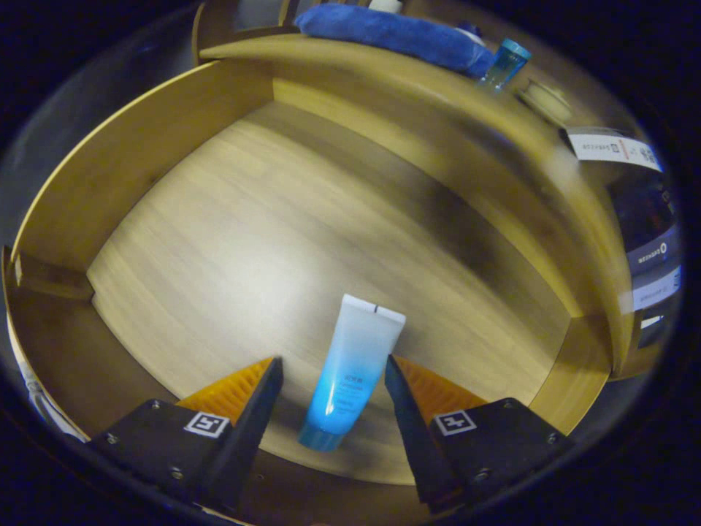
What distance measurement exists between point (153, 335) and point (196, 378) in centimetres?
5.5

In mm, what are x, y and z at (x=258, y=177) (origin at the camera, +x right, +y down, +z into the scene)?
(-74, -81, 174)

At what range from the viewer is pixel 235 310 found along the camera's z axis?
0.15 m

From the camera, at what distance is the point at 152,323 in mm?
140

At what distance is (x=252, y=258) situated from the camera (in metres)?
0.16

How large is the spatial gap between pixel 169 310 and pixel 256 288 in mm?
81

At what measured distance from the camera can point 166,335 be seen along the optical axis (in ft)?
0.46

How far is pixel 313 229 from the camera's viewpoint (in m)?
0.17

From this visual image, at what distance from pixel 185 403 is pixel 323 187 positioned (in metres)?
0.18

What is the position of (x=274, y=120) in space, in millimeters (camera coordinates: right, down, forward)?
(-72, -163, 188)

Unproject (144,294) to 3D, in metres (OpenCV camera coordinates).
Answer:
(-0.171, 0.028, 0.143)

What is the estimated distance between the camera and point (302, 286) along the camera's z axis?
161mm

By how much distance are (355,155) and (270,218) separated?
0.318ft

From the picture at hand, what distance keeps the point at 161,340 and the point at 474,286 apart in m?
0.26

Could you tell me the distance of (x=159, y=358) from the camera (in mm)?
135

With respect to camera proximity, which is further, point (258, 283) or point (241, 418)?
point (258, 283)

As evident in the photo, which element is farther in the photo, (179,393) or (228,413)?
(179,393)

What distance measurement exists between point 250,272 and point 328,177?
10.3 centimetres

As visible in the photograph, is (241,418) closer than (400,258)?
Yes

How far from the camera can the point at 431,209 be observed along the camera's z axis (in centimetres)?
18.6

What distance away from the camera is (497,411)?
0.06 meters
